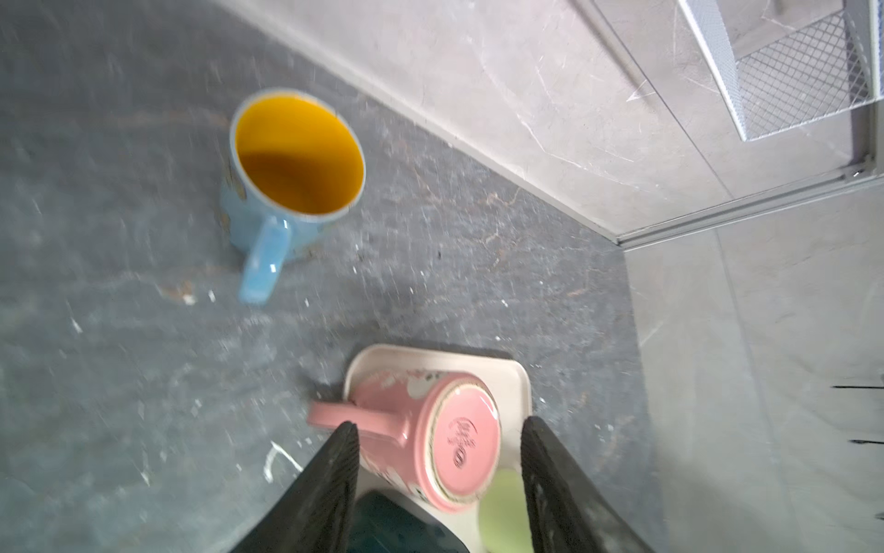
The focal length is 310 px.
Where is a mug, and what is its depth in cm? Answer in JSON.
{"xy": [296, 137], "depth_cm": 23.6}
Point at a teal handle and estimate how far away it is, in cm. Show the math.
Pixel: (268, 252)
Edge pixels: (248, 303), (281, 219)
Size in the image = √((281 − 248)² + (303 − 219)²) = 90 px
Physical size ≈ 5.9 cm
Distance from the camera = focal length × physical size / size in the image = 310 × 5.9 / 90 = 20.3 cm
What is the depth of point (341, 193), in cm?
24.1
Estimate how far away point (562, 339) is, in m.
0.540
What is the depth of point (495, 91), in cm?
42.9
